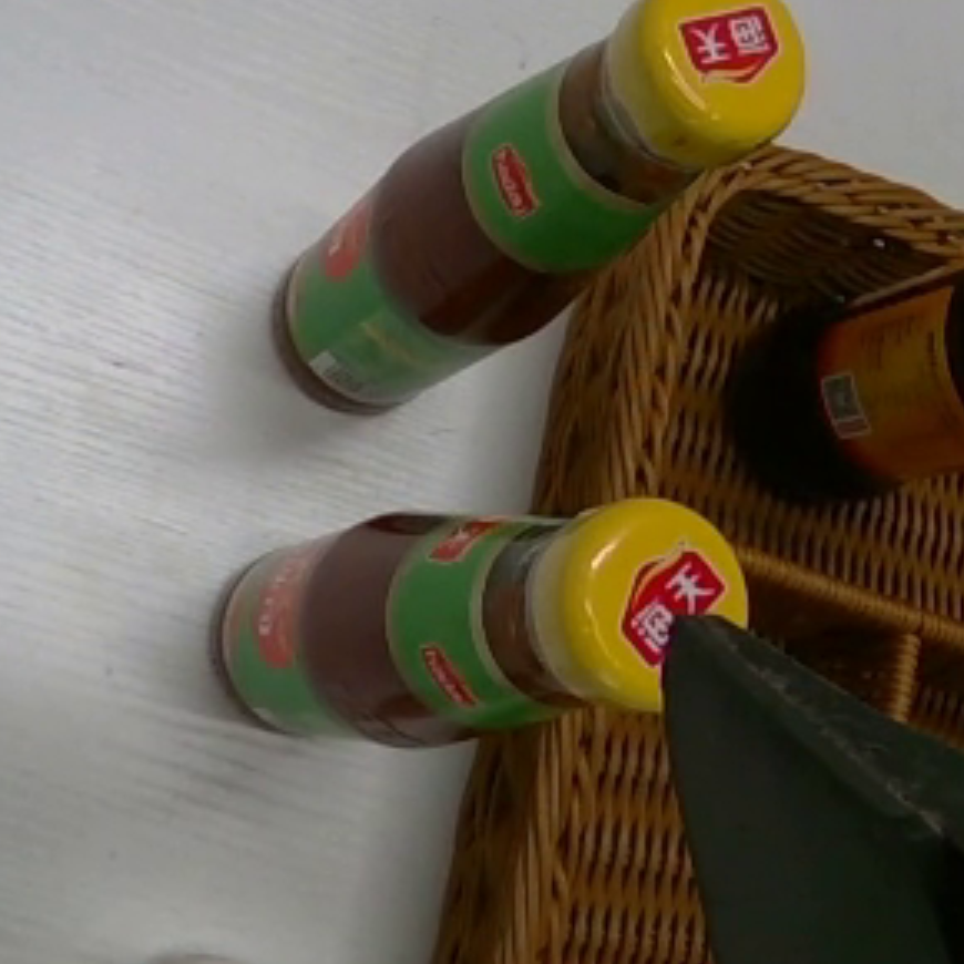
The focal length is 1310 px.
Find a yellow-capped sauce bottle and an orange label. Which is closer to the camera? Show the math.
Yellow-capped sauce bottle: pixel (493, 217), depth ≈ 26.6 cm
Orange label: pixel (885, 383), depth ≈ 35.7 cm
Depths: 26.6 < 35.7
Closer to the camera: yellow-capped sauce bottle
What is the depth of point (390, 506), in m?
0.390
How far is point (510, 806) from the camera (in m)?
0.349
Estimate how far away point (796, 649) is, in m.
0.408
